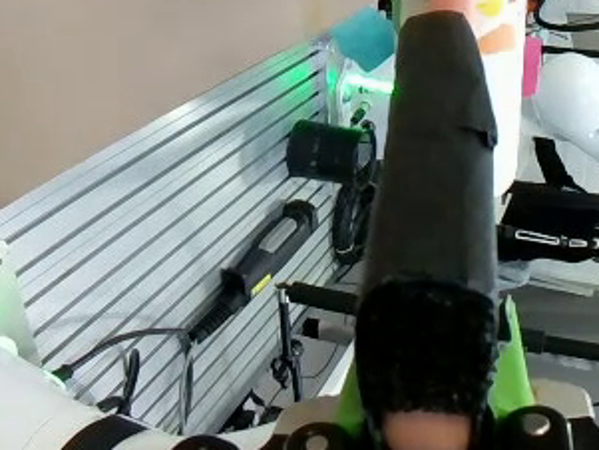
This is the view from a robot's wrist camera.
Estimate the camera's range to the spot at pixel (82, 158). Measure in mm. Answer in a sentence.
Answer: The depth of the spot at pixel (82, 158) is 389 millimetres.
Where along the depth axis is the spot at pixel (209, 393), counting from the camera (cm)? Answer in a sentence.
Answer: The camera is separated from the spot at pixel (209, 393) by 87.0 centimetres.
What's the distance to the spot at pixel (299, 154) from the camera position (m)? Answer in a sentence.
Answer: From the lens, the spot at pixel (299, 154) is about 0.953 metres away.
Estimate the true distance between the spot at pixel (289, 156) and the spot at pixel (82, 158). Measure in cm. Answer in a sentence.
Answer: The vector from the spot at pixel (289, 156) to the spot at pixel (82, 158) has a length of 57.9 centimetres.
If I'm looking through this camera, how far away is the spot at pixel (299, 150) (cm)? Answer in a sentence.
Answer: Relative to the camera, the spot at pixel (299, 150) sits at a depth of 95.2 centimetres.
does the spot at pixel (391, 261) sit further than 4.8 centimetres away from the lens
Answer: yes
